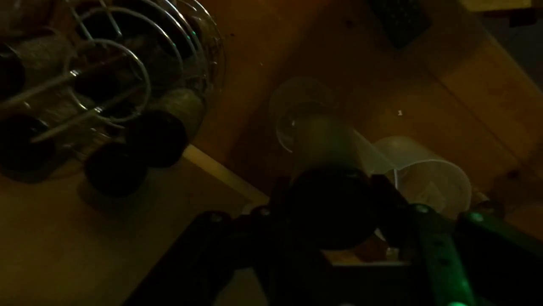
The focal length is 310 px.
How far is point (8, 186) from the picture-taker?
0.877 ft

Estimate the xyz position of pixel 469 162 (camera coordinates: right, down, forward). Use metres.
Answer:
(0.318, 0.012, 0.505)

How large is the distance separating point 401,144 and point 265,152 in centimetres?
20.6

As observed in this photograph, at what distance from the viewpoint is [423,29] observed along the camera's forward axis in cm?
39.7

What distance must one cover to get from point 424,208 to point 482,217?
0.020 metres

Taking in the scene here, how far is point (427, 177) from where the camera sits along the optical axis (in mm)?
439

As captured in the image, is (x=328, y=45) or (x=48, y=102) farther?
(x=328, y=45)

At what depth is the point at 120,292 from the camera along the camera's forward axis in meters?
0.263

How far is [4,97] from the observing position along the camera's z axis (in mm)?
230

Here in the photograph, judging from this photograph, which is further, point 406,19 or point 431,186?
point 431,186

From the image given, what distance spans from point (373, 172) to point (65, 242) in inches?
13.12

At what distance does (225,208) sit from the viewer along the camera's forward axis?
432 mm

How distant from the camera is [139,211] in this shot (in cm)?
33.4

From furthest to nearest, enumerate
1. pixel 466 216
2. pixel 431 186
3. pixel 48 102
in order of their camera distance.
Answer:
pixel 431 186, pixel 48 102, pixel 466 216

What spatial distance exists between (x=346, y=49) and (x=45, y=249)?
1.328 ft

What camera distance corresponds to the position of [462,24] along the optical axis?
41.8 centimetres

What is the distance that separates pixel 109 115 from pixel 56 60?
0.062 m

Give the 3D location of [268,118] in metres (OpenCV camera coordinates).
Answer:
(-0.008, -0.055, 0.476)

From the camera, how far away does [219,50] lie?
16.99 inches

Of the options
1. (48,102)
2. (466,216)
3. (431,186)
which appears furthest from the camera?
(431,186)

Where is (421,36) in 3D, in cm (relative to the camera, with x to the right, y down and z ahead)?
(20.1, -16.1, 42.4)

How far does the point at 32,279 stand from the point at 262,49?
1.158ft

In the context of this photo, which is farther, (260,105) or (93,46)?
(260,105)
